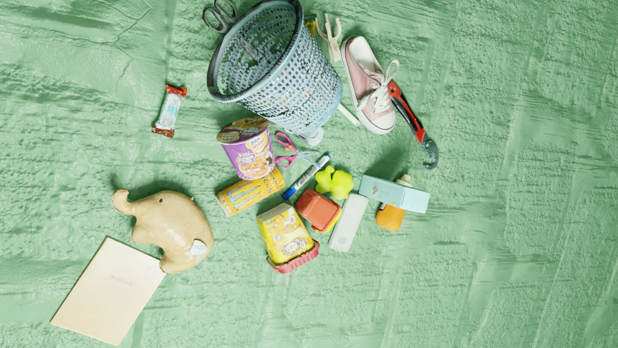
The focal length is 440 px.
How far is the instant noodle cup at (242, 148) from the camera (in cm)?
90.7
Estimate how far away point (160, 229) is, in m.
0.845
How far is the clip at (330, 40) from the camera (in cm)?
93.5
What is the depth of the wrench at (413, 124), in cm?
110.8
